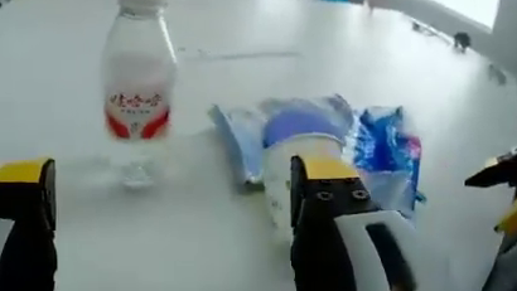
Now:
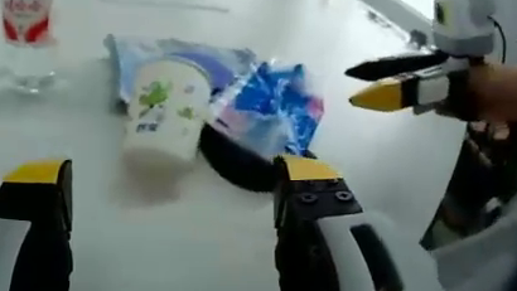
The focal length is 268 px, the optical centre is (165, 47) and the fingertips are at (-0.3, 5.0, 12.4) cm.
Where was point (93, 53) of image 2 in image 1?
[195, 126]
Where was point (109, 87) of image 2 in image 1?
[228, 166]
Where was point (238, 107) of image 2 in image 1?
[359, 165]
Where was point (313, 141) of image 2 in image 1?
[419, 181]
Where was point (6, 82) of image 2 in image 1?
[109, 176]
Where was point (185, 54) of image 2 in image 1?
[290, 116]
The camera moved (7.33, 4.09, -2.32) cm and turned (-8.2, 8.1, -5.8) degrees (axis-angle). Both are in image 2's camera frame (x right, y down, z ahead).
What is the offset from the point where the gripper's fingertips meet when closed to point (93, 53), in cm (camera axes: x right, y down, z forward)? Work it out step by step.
In image 1: (195, 126)
Lens distortion: small
With the camera's turn undone = (195, 126) rotated by (8.2, -8.1, 5.8) degrees = (151, 86)
Parallax in x = 151 − 93 = 58 px
Pixels from centre = 151 − 165 = -14 px
Depth = (focal length × move right − pixels from centre × move ahead) / parallax = (268 × 7.33 − (-14) × (-2.32)) / 58 = (1964.44 − 32.48) / 58 = 1931.96 / 58 = 33.3 cm
Right of the camera ≈ -9.1 cm
Down from the camera ≈ 0.7 cm
From the fingertips = (right, down, depth) − fingertips = (-9.1, 0.7, 33.3) − (-0.3, 5.0, 12.4) = (-8.8, -4.3, 20.9) cm
Would closing now pinch that exact spot? no
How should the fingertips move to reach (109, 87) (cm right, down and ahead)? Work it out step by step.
In image 1: (228, 166)
Lens distortion: significant, but it mostly cancels in the depth
With the camera's turn undone = (228, 166) rotated by (8.2, -8.1, 5.8) degrees = (177, 124)
Parallax in x = 177 − 109 = 68 px
Pixels from centre = 177 − 165 = 12 px
Depth = (focal length × move right − pixels from centre × move ahead) / parallax = (268 × 7.33 − 12 × (-2.32)) / 68 = (1964.44 − (-27.84)) / 68 = 1992.28 / 68 = 29.3 cm
Right of the camera ≈ -6.3 cm
Down from the camera ≈ 4.5 cm
From the fingertips = (right, down, depth) − fingertips = (-6.3, 4.5, 29.3) − (-0.3, 5.0, 12.4) = (-6.0, -0.5, 16.9) cm
Would closing now pinch that exact spot? no
